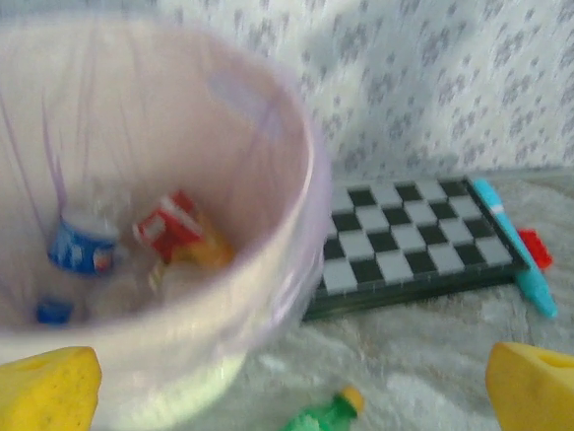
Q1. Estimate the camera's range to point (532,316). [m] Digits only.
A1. 0.533

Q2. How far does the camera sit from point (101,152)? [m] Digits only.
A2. 0.376

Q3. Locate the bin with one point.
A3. (301,153)

